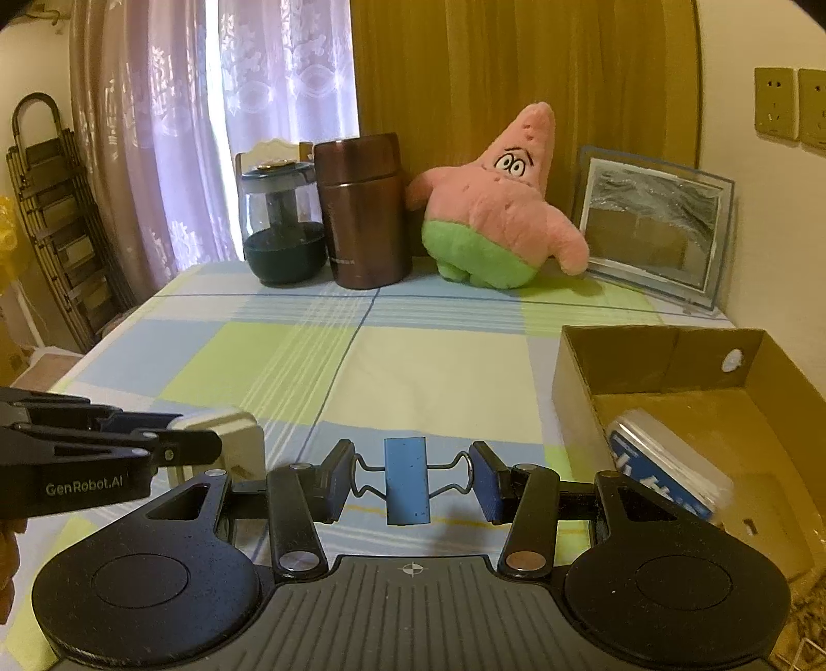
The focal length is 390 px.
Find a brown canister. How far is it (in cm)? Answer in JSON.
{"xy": [360, 182], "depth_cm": 41.9}
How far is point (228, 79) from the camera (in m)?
1.078
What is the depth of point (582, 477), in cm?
20.5
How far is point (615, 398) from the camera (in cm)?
27.9
